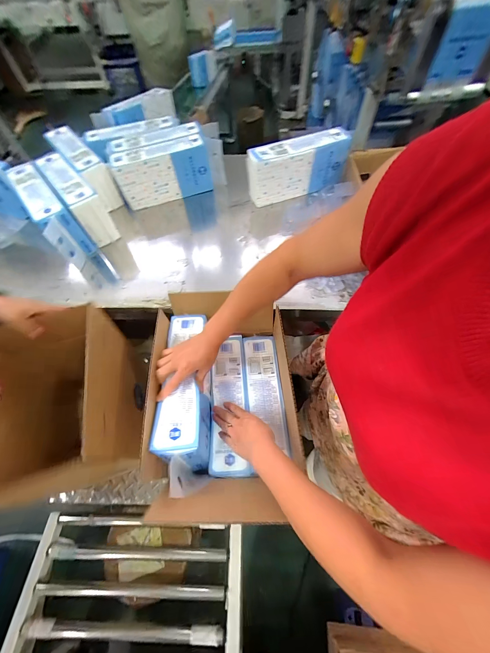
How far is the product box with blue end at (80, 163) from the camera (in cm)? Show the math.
Endpoints: (55, 128), (122, 206)
Real size ≈ 35.8 cm
Size in pixels = √((122 − 55)² + (206 − 128)²) = 103 px
Focal length ≈ 250 px
Distance from the camera = focal length × real size ÷ size in pixels = 250 × 35.8 ÷ 103 = 86.9 cm
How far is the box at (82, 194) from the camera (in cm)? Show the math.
Endpoints: (47, 154), (113, 242)
Real size ≈ 35.6 cm
Size in pixels = √((113 − 47)² + (242 − 154)²) = 110 px
Distance from the camera = focal length × real size ÷ size in pixels = 250 × 35.6 ÷ 110 = 80.9 cm
